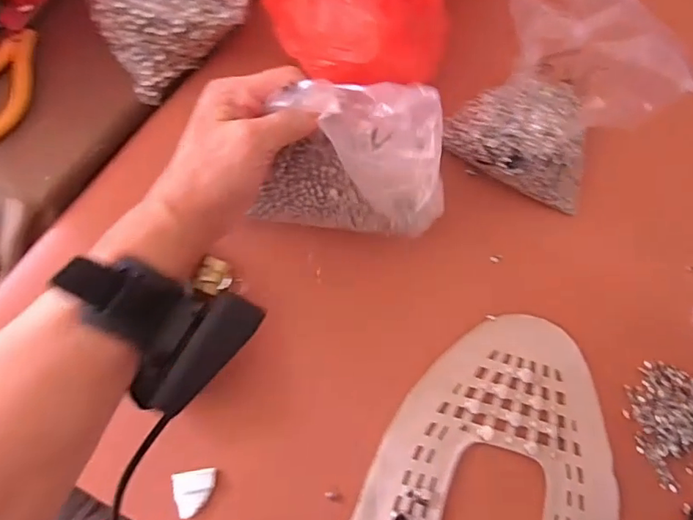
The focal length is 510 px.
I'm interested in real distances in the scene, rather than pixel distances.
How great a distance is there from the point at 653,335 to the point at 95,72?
1.680ft

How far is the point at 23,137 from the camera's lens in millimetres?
424

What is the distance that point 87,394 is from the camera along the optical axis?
26.2cm

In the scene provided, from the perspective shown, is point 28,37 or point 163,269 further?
point 28,37

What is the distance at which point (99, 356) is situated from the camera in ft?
0.869

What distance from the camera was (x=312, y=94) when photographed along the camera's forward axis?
0.944ft

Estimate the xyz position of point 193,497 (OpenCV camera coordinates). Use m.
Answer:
(-0.100, 0.160, 0.398)

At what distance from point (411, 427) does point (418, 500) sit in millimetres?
51

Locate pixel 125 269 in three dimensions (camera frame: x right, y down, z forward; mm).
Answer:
(-103, 2, 270)

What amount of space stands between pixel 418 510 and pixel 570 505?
0.120 metres

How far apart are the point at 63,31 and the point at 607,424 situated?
538mm

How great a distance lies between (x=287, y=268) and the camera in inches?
16.57

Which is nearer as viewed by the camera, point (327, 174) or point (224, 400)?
point (327, 174)

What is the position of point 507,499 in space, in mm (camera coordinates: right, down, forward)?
(127, 182, 404)

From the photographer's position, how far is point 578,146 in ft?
1.336

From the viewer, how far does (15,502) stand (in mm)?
243

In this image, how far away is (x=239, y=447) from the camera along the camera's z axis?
406 millimetres

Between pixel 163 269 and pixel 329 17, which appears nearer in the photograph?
pixel 163 269

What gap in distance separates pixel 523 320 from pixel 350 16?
275 millimetres

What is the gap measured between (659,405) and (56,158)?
518 mm

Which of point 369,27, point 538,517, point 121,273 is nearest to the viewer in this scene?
point 121,273

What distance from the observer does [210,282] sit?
407mm

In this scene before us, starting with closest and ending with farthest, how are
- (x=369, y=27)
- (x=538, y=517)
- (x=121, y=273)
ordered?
1. (x=121, y=273)
2. (x=369, y=27)
3. (x=538, y=517)
